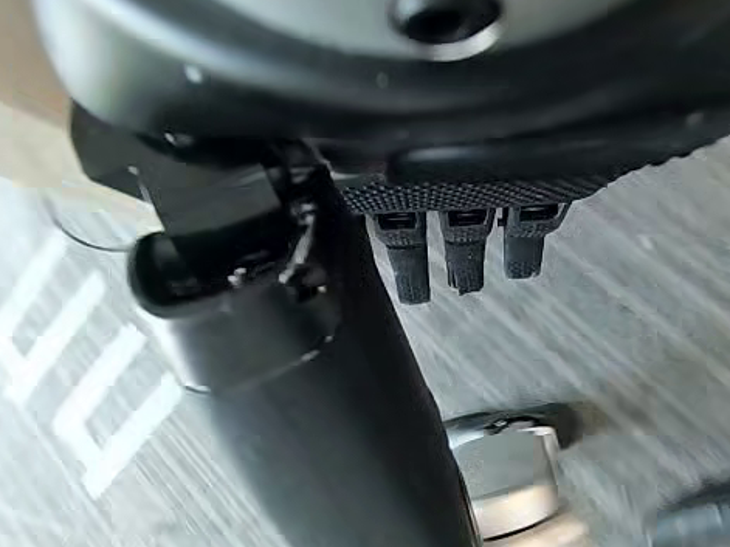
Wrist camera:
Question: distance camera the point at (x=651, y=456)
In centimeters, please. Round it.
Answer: 55cm or so.

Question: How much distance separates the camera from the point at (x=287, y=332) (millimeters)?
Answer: About 67mm from the camera.

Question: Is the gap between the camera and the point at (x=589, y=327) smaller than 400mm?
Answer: Nope

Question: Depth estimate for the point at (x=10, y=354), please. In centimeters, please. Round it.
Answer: About 114cm from the camera.

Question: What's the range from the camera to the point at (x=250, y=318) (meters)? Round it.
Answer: Estimated at 0.07m.

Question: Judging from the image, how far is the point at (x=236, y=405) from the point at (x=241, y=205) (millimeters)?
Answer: Roughly 29mm.

